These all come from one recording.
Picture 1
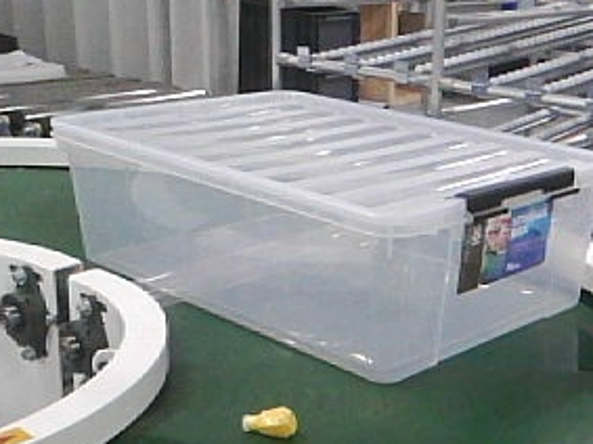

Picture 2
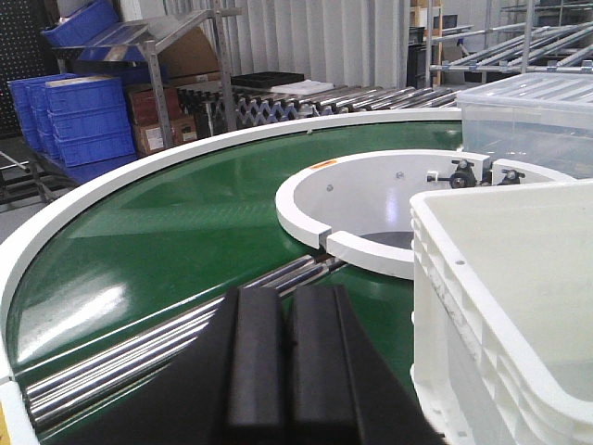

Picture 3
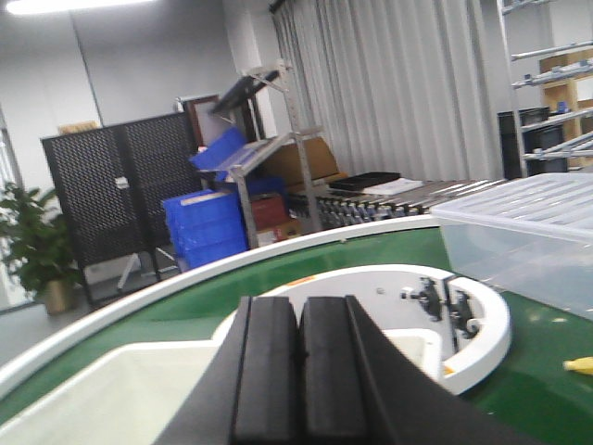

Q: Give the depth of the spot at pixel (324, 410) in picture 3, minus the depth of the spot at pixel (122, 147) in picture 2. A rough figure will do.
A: -114 inches
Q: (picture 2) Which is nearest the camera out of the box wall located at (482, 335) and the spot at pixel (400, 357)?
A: The box wall located at (482, 335)
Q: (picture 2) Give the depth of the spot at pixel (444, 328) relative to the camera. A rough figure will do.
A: 19 inches
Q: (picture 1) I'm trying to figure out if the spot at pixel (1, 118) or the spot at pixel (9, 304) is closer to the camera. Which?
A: The spot at pixel (9, 304)
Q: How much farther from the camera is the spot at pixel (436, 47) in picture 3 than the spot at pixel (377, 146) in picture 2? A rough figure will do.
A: 52 inches
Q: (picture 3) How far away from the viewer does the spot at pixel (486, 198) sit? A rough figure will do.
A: 46 inches
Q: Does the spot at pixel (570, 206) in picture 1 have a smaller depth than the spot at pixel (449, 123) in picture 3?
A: Yes
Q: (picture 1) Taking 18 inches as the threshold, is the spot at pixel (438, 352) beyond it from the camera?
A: Yes
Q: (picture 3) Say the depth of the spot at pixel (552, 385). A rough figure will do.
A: 26 inches
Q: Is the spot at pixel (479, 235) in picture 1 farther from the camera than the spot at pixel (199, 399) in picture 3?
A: Yes
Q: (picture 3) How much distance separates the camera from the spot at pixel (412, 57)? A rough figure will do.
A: 118 inches
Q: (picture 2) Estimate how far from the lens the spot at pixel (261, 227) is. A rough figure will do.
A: 38 inches
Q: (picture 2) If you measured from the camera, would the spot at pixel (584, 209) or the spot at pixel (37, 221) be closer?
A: The spot at pixel (584, 209)
